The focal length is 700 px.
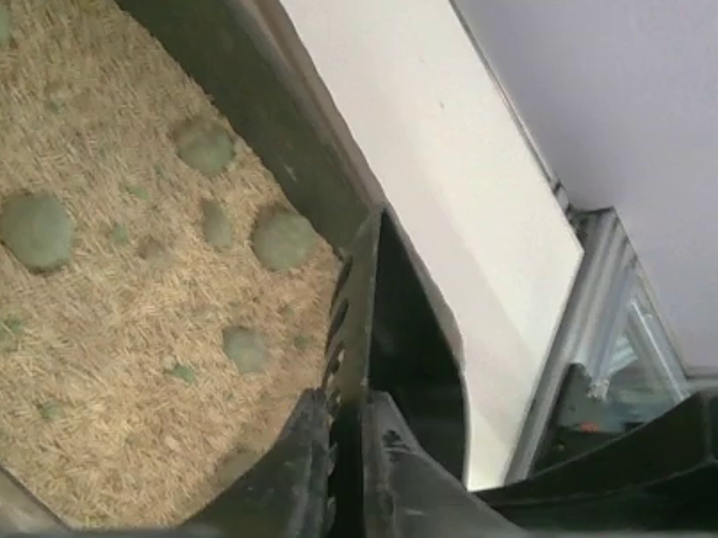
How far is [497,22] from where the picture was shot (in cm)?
69.6

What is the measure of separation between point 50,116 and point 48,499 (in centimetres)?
16.8

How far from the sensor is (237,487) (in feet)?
0.298

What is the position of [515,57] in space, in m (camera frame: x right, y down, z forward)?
(0.158, -0.212, 0.716)

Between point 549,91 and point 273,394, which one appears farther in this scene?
point 549,91

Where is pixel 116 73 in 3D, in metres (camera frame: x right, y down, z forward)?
(-0.119, -0.095, 0.346)

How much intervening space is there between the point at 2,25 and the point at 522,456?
493 millimetres

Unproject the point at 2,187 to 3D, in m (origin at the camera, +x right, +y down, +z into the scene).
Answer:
(-0.150, -0.034, 0.292)

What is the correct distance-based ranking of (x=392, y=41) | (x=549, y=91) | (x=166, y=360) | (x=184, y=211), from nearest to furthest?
(x=166, y=360), (x=184, y=211), (x=392, y=41), (x=549, y=91)

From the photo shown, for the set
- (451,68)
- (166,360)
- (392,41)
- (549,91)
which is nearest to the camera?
(166,360)

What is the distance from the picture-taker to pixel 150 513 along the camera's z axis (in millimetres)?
312

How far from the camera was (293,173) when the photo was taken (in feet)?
1.301

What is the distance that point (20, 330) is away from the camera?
28.2cm

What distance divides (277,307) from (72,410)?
0.438 feet

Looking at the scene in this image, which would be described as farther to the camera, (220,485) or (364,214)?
(364,214)

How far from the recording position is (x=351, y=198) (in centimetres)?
37.7

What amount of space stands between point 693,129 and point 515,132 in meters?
0.184

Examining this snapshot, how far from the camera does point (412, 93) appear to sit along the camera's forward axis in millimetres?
555

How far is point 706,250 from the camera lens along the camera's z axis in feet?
2.595

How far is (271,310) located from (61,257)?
0.402 ft

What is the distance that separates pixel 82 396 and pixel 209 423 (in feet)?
0.224

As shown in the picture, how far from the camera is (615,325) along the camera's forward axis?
2.514 ft

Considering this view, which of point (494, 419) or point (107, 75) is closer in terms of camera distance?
point (107, 75)
